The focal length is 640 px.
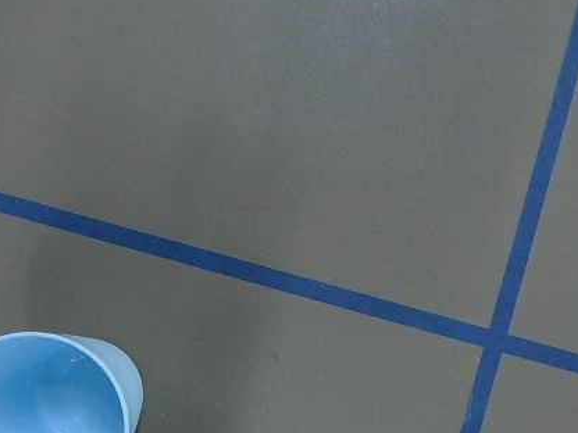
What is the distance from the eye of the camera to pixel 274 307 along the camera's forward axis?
1.086 feet

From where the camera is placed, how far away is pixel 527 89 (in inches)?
13.54

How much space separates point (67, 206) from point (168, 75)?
0.282ft

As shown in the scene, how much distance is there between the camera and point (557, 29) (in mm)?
347

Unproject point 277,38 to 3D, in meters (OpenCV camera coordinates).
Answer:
(-0.006, -0.093, 0.342)

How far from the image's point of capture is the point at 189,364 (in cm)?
32.7

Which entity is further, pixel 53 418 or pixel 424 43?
pixel 424 43

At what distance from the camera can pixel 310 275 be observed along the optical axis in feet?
1.093

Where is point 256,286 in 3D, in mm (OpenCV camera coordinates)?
(-17, 37, 332)

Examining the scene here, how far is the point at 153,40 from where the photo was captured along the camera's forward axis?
0.340m

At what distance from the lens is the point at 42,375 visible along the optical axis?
319mm

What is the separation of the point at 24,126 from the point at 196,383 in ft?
0.527

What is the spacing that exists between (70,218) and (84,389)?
0.290 ft

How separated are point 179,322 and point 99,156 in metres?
0.096

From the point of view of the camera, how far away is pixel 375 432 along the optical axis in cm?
32.7

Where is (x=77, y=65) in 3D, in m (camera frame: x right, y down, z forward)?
(-0.110, -0.078, 0.338)

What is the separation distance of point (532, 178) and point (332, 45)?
0.126 m

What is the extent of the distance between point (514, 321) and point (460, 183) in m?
0.077

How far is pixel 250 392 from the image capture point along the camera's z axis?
0.327 metres
